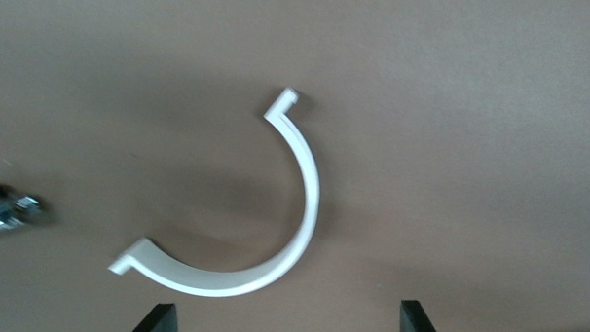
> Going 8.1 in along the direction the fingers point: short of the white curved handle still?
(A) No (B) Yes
A
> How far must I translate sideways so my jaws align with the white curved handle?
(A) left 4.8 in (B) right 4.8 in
A
